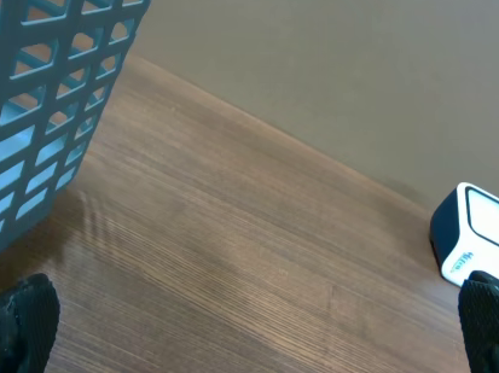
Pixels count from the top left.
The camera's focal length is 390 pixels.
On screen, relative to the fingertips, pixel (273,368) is lower.
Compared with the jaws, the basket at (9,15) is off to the left.
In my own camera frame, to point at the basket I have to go up.
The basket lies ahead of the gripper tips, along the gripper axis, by 6.5 cm.
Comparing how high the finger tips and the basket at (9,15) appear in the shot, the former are lower.
